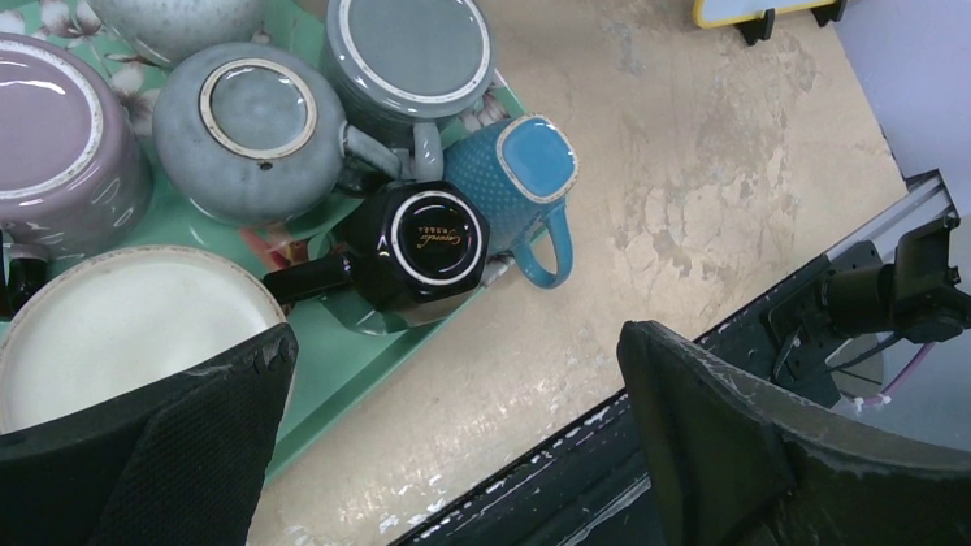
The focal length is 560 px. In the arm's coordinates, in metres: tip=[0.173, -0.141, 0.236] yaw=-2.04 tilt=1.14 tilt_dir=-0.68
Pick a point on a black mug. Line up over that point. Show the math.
Black mug: at (399, 276)
Where the gripper would land: (331, 366)
Gap right in the picture ≈ 0.011 m
Gap up in the picture ≈ 0.037 m
Picture right, in the arm's axes = (cos(yaw), sin(yaw)) = (cos(-2.04), sin(-2.04)) = (-0.452, -0.892)
Picture up, in the arm's axes = (-sin(yaw), cos(yaw)) = (0.892, -0.452)
Move = gap right · picture right + gap up · picture up = 0.011 · (-0.452, -0.892) + 0.037 · (0.892, -0.452) = (0.028, -0.027) m
Goal = tip + move = (0.173, -0.141) + (0.028, -0.027) = (0.201, -0.168) m
Distance to move = √(0.028² + (-0.027)²) = 0.039 m
Lined up before moving (within 0.02 m)? 0.039 ≥ 0.02, so no
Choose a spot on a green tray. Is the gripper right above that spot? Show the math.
Green tray: at (346, 360)
Where the gripper would land: (331, 366)
Gap right in the picture ≈ 0.009 m
Gap up in the picture ≈ 0.004 m
Picture right, in the arm's axes = (cos(yaw), sin(yaw)) = (cos(-2.04), sin(-2.04)) = (-0.452, -0.892)
Picture up, in the arm's axes = (-sin(yaw), cos(yaw)) = (0.892, -0.452)
Move = gap right · picture right + gap up · picture up = 0.009 · (-0.452, -0.892) + 0.004 · (0.892, -0.452) = (0.000, -0.010) m
Goal = tip + move = (0.173, -0.141) + (0.000, -0.010) = (0.173, -0.151) m
Distance to move = √(0.000² + (-0.010)²) = 0.010 m
Lined up (within 0.02 m)? 0.010 < 0.02, so yes
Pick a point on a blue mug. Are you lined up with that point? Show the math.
Blue mug: at (511, 165)
Where the gripper would land: (331, 366)
Gap right in the picture ≈ 0.071 m
Gap up in the picture ≈ 0.105 m
Picture right, in the arm's axes = (cos(yaw), sin(yaw)) = (cos(-2.04), sin(-2.04)) = (-0.452, -0.892)
Picture up, in the arm's axes = (-sin(yaw), cos(yaw)) = (0.892, -0.452)
Move = gap right · picture right + gap up · picture up = 0.071 · (-0.452, -0.892) + 0.105 · (0.892, -0.452) = (0.062, -0.111) m
Goal = tip + move = (0.173, -0.141) + (0.062, -0.111) = (0.235, -0.252) m
Distance to move = √(0.062² + (-0.111)²) = 0.127 m
Lined up (within 0.02 m)? 0.127 ≥ 0.02, so no
